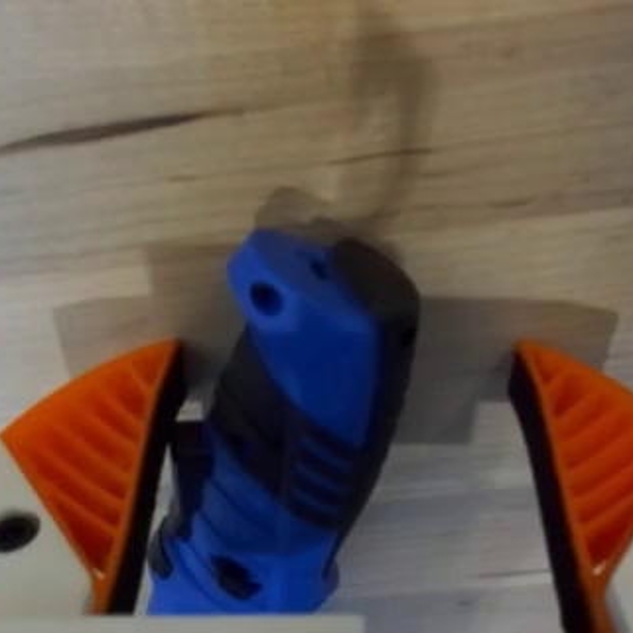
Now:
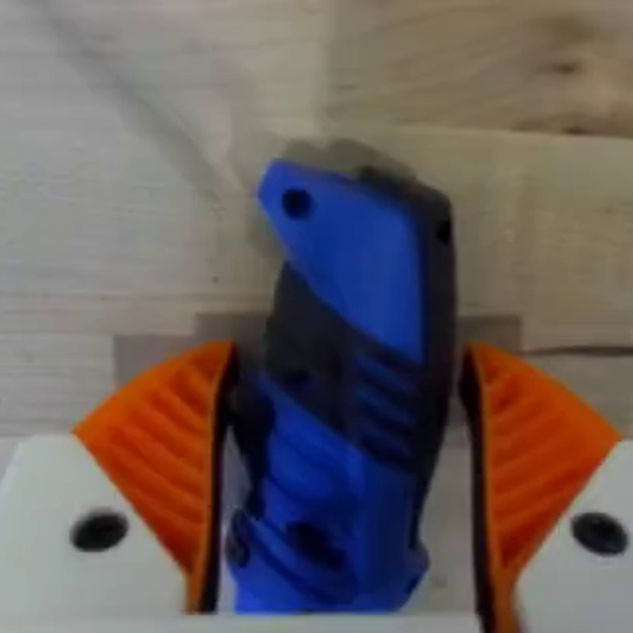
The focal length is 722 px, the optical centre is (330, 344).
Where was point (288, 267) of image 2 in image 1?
moved
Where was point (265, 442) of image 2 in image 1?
moved
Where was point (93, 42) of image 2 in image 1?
out of view
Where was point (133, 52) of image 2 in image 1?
out of view
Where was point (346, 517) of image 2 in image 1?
moved
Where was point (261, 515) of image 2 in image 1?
moved
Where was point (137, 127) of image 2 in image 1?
out of view
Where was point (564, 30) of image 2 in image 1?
out of view
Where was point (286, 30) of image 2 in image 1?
out of view
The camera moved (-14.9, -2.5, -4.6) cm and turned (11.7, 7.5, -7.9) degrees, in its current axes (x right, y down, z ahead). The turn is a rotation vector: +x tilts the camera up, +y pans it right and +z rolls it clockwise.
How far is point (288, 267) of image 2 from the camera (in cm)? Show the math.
Same point in image 1: it moved, so can't triangulate
Estimated depth ≈ 18.3 cm
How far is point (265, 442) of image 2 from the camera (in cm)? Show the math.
Same point in image 1: it moved, so can't triangulate
Estimated depth ≈ 18.5 cm
